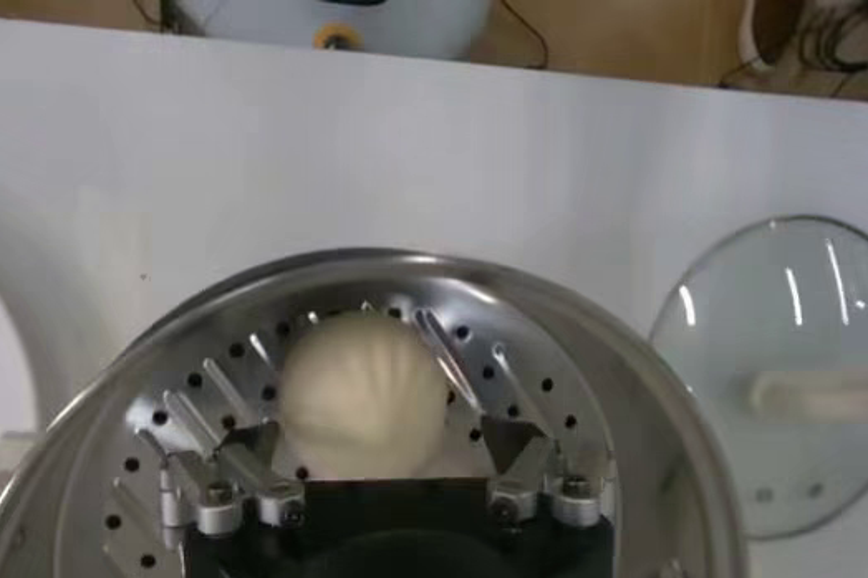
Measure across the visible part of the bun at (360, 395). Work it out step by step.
True size: about 7.2 cm
Edge pixels: (279, 395), (448, 395)
Size in pixels = 448 - 279 = 169 px
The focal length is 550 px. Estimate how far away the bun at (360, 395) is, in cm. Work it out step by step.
Distance = focal length * true size / size in pixels = 550 * 7.2 / 169 = 23.4 cm
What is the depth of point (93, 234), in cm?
36.7
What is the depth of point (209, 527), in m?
0.122
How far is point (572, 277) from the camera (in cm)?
43.9
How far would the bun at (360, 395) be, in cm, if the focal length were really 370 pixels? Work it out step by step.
Distance = focal length * true size / size in pixels = 370 * 7.2 / 169 = 15.8 cm
